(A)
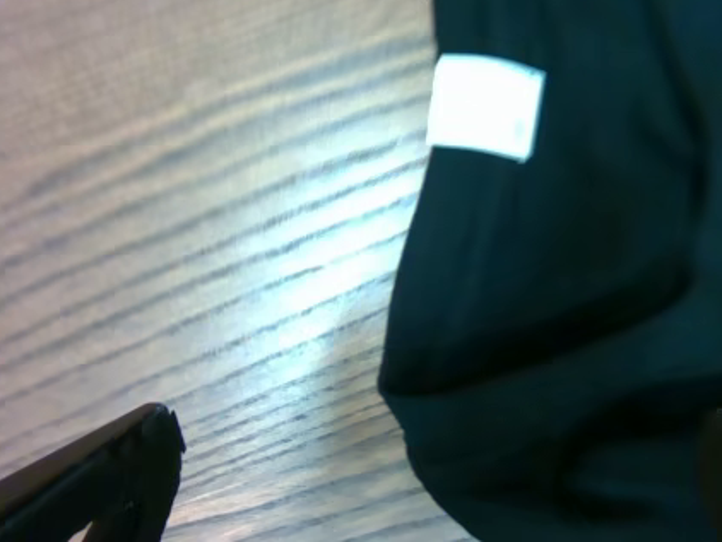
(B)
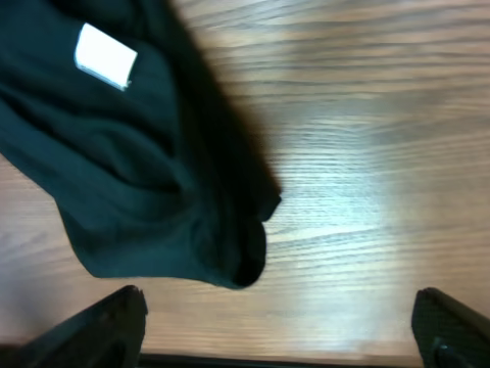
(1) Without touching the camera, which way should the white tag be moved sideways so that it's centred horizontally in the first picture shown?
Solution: Left.
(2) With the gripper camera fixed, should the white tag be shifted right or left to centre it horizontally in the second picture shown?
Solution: Right.
